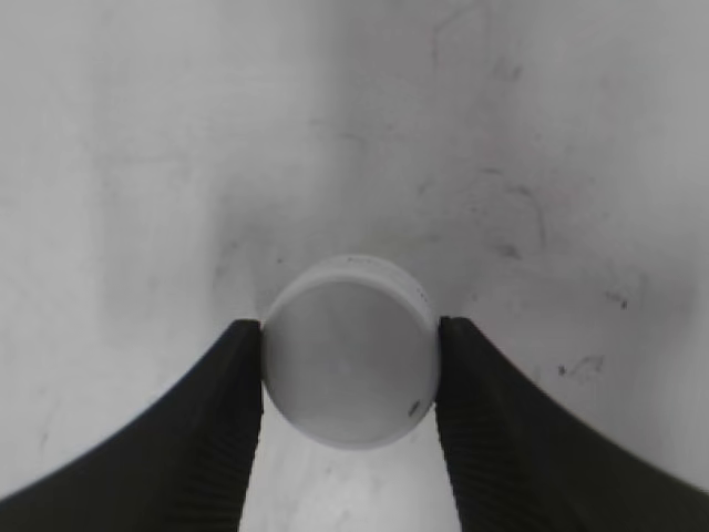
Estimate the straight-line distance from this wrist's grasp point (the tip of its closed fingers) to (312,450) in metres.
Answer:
0.033

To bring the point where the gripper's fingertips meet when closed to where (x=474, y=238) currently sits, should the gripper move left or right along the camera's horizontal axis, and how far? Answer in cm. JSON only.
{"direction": "right", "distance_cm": 2.9}

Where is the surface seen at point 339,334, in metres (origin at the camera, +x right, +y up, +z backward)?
(-0.004, -0.018, -0.113)

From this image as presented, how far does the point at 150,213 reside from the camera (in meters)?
0.130

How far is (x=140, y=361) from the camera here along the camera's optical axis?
0.136 meters

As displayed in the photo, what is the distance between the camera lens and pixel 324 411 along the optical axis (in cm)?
11.6

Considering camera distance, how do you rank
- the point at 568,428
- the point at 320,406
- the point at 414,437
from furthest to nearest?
the point at 414,437 > the point at 320,406 > the point at 568,428

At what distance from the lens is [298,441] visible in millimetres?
138

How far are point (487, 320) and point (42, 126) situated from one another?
0.375 ft

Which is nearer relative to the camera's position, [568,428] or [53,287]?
[568,428]

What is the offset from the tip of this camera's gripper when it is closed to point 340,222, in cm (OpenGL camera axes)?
(-0.3, 3.1, -0.7)

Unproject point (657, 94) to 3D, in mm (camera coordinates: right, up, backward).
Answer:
(67, 33, -121)

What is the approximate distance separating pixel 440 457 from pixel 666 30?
4.39 inches

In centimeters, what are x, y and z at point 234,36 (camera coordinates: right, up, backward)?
(-2.8, 4.7, -12.3)

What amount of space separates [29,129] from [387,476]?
0.395 ft

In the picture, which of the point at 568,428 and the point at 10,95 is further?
the point at 10,95

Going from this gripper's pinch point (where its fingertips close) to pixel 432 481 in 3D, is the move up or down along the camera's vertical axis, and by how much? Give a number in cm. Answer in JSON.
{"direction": "down", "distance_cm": 3.4}

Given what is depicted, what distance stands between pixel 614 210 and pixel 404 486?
8.4 cm

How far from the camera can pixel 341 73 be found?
123 mm

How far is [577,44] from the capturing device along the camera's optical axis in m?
0.120

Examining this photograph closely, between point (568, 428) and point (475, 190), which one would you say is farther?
point (475, 190)

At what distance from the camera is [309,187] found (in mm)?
127

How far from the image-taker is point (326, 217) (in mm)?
128

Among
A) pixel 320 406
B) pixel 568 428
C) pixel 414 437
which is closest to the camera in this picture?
pixel 568 428

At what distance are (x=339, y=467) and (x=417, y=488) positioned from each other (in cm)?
2.0

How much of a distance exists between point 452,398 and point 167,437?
0.054m

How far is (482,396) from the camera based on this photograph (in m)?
0.088
